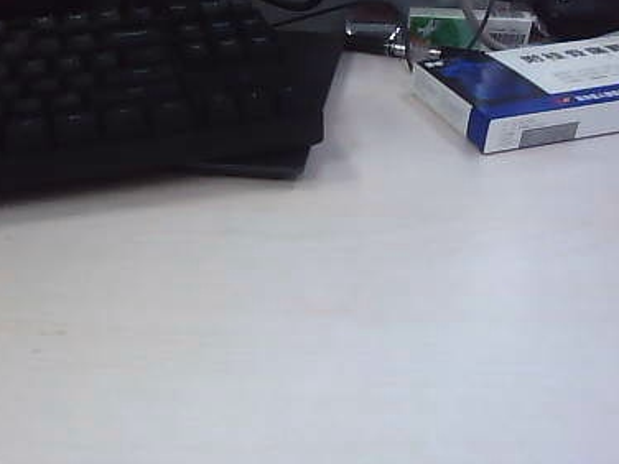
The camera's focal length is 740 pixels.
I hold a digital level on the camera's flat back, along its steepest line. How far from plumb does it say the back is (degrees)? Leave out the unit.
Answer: 34
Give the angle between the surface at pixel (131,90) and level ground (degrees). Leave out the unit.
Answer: 7
